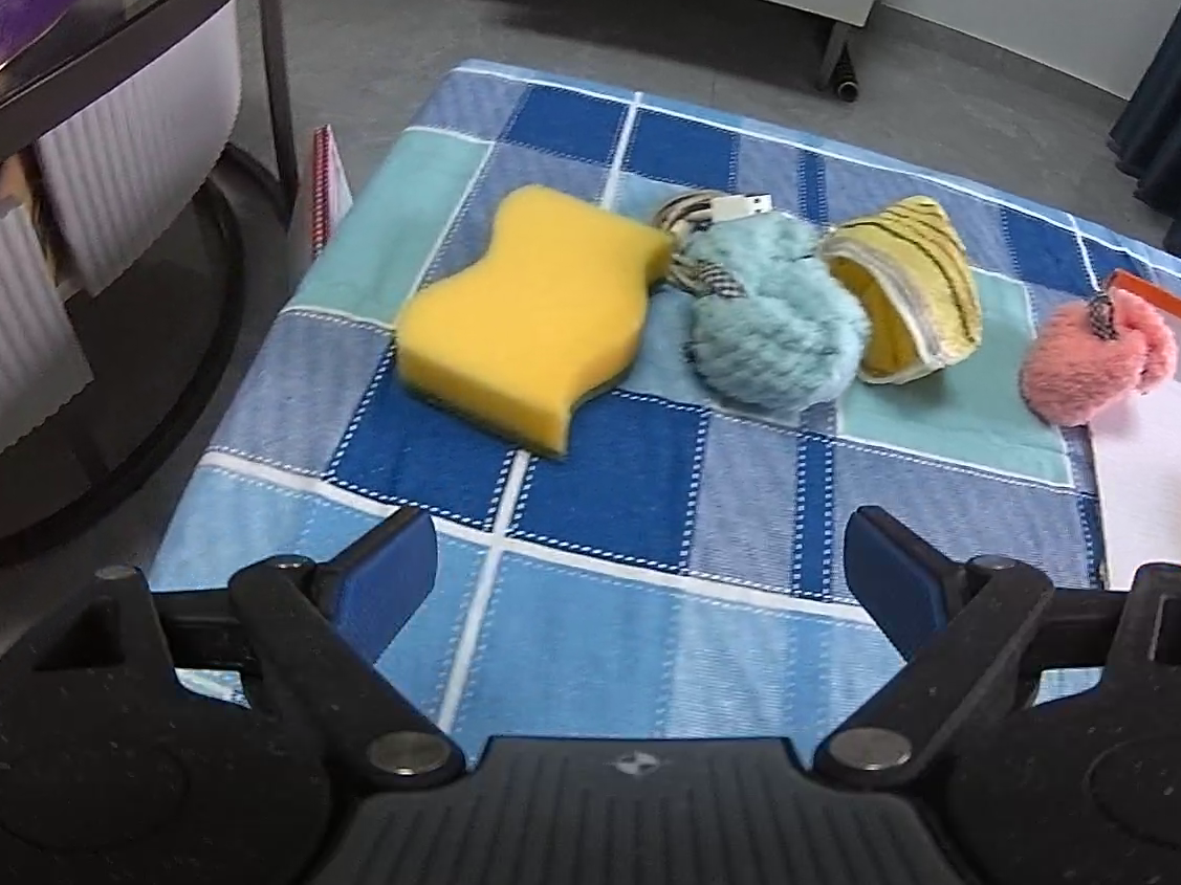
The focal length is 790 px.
**Moving rightward in the image from the yellow sponge, is the gripper heading away from or toward the light-blue knitted ball?**
Toward.

**Which side of the pink fluffy toy is the midpoint between the pink fluffy toy and the yellow sponge, left or right?**
Left.

**Is the yellow striped sock seen at <914, 297> less or more of a hazard to an arm working on the right side of the view than to one on the left?**
More.

**Suppose the light-blue knitted ball gets towed away from the pink fluffy toy. Which side of the light-blue knitted ball is at the back, left or right?**
Right.

